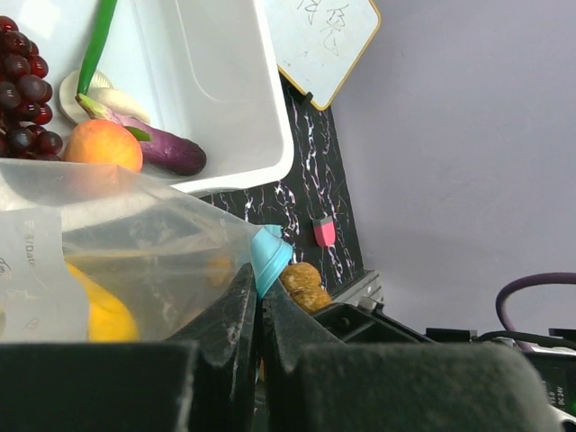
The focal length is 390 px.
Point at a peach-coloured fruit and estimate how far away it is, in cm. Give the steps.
Position in the image: (103, 143)
Edge pixels: (70, 138), (141, 148)
Span in pixels = √((141 − 70)² + (148 − 138)²) = 72 px
Physical span ≈ 6.1 cm
Depth = focal length × physical span / span in pixels = 390 × 6.1 / 72 = 33.0 cm
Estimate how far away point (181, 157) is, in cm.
44.2
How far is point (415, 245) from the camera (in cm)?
83.4
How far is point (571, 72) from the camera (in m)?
0.62
